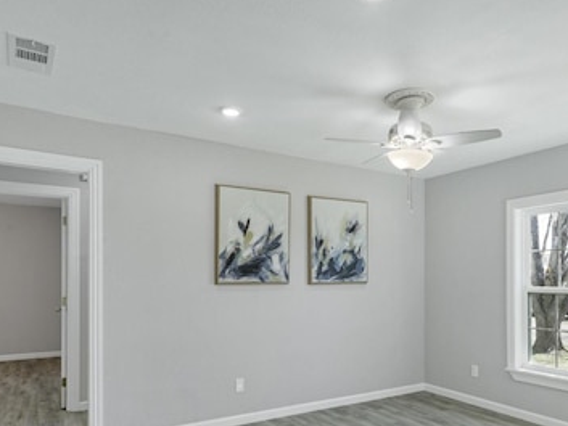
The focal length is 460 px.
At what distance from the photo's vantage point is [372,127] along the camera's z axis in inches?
146

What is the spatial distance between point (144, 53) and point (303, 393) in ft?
10.5

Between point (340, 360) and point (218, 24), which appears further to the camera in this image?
point (340, 360)

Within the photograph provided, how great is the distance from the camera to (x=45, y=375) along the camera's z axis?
21.0ft

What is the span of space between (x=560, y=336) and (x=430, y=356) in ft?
4.93

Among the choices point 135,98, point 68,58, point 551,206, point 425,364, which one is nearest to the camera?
point 68,58

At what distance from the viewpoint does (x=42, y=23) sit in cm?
244

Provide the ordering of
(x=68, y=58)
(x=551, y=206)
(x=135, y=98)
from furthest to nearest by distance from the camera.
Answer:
(x=551, y=206)
(x=135, y=98)
(x=68, y=58)

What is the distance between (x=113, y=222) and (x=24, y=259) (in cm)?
528

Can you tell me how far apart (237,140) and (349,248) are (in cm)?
156

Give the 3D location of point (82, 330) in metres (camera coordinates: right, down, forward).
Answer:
(-2.00, 1.21, 4.76)

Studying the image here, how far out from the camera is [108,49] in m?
2.65

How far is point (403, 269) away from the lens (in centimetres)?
507

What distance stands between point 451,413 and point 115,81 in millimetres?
3925

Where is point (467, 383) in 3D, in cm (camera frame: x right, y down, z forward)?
(194, 180, 450)

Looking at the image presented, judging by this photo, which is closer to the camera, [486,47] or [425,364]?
[486,47]

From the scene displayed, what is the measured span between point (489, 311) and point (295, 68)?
10.2 ft

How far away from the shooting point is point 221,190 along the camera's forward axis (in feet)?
13.5

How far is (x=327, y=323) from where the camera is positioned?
4.52m

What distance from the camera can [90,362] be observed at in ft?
11.5

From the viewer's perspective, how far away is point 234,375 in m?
4.02

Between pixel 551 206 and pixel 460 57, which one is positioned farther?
pixel 551 206

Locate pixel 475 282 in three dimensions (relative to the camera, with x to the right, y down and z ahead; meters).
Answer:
(1.99, 0.72, 4.53)
